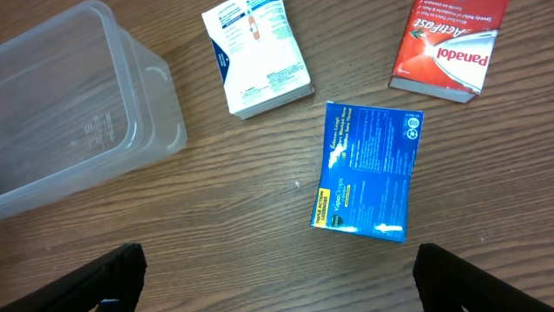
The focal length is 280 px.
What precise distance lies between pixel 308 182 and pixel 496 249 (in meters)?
0.17

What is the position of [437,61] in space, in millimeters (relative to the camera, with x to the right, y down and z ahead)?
(133, -78, 234)

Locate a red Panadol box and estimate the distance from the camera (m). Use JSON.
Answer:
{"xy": [449, 46], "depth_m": 0.233}

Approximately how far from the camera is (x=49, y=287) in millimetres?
63

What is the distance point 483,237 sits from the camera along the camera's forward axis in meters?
0.25

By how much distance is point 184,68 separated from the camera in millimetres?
319

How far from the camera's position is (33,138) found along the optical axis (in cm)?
36.2

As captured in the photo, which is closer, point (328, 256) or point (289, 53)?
point (289, 53)

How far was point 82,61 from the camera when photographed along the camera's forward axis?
0.30 m

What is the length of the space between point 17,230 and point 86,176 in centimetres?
22.0

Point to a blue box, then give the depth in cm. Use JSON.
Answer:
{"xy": [370, 169], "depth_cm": 23.8}

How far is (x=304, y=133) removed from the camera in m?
0.28

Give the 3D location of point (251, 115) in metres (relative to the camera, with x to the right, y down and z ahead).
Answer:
(-0.025, -0.041, 0.286)

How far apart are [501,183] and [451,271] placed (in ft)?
0.74

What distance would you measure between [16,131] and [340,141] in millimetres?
419

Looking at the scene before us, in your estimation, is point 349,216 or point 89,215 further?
point 89,215

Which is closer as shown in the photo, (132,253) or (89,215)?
(132,253)

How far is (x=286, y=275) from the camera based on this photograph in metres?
0.28

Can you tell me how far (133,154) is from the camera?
232 millimetres
